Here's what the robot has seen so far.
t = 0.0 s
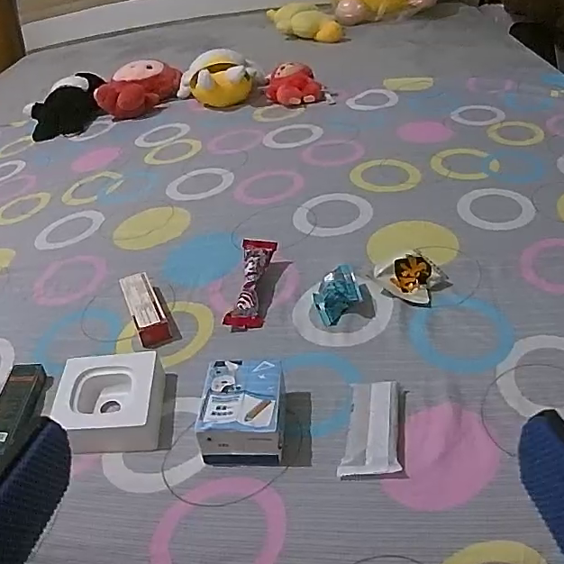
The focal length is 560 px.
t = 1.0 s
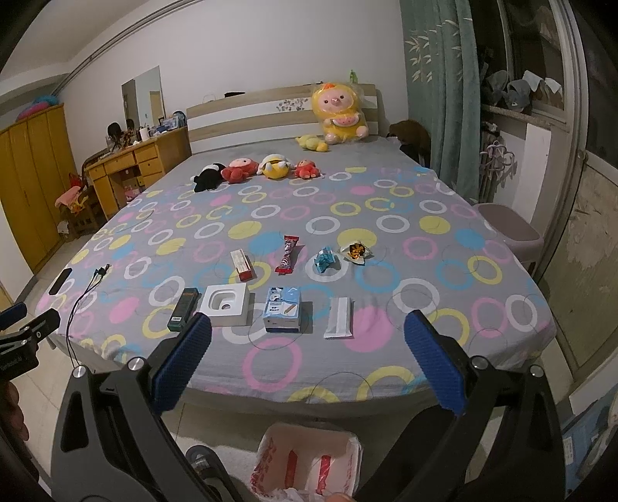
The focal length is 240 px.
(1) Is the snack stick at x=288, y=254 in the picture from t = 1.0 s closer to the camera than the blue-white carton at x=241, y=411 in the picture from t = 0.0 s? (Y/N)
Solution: N
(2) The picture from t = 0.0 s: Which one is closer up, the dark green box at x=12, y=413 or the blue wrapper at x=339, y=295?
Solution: dark green box
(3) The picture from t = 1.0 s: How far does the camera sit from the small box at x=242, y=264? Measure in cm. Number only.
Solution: 56.0
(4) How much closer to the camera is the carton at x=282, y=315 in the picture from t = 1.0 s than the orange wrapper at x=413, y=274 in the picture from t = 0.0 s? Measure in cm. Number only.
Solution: 17.7
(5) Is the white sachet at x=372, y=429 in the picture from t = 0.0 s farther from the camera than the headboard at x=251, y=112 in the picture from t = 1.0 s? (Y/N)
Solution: N
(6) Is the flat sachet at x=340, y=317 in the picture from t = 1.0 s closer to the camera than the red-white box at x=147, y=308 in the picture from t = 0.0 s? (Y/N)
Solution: Y
